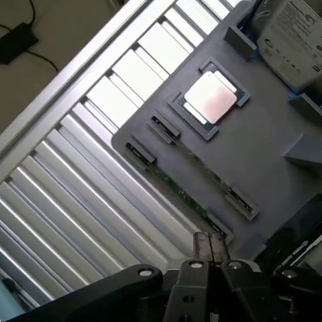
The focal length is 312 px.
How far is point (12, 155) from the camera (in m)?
0.335
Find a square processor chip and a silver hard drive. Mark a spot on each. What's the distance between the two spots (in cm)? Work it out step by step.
Square processor chip: at (209, 96), depth ≈ 30.9 cm
Silver hard drive: at (310, 27), depth ≈ 21.3 cm
Offset across the image ≈ 6.9 cm
Depth offset = 30.9 − 21.3 = 9.6 cm
Straight-line distance = √(offset across the image² + depth offset²) = √(6.9² + 9.6²) = 11.8 cm
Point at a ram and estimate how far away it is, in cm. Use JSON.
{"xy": [186, 192], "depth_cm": 32.5}
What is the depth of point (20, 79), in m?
1.164
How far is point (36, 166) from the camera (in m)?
0.335
